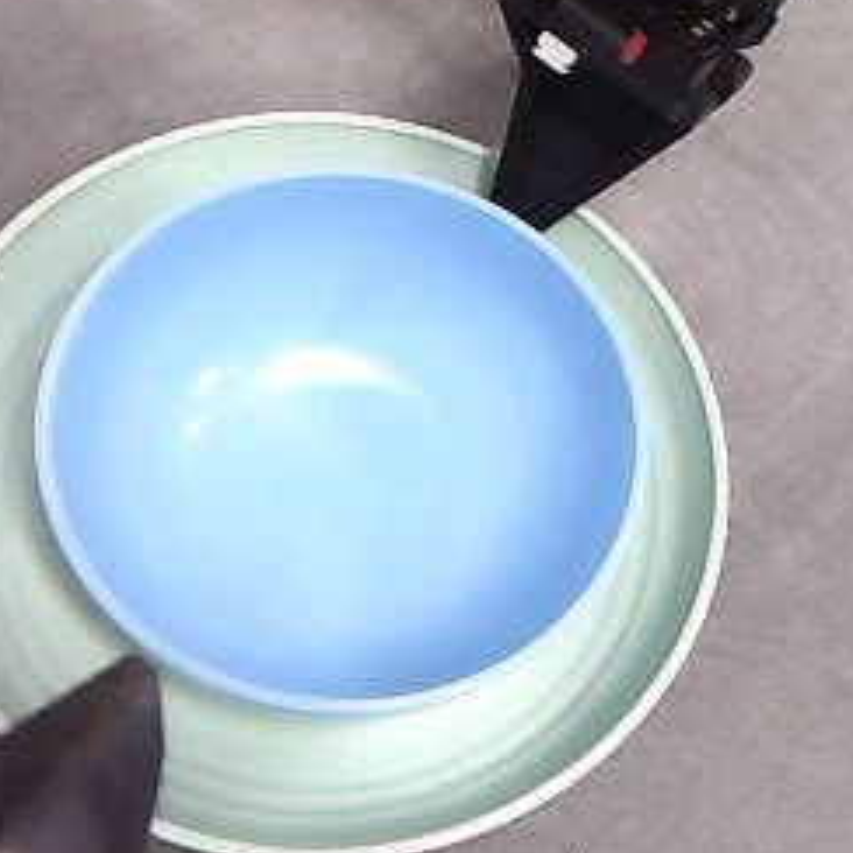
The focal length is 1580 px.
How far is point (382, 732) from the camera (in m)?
0.361
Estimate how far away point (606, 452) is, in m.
0.401
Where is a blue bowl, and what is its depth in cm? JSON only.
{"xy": [337, 431], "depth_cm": 41.8}
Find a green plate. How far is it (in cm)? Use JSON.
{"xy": [284, 784], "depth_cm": 35.1}
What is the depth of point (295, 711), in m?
0.347
